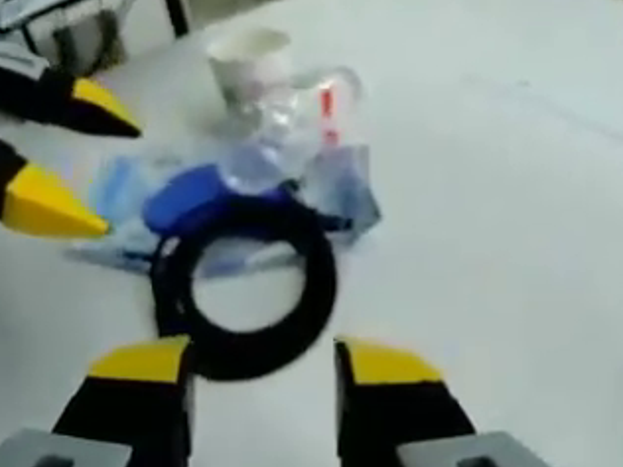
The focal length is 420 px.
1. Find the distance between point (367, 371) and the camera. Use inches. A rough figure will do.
Its depth is about 4 inches.
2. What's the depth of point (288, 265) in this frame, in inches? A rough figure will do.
Maybe 10 inches.
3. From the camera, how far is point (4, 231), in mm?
About 293 millimeters.
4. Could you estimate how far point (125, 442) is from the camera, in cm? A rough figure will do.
I'd say 7 centimeters.
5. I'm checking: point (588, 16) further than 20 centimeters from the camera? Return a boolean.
True
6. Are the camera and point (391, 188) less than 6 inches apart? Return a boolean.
False
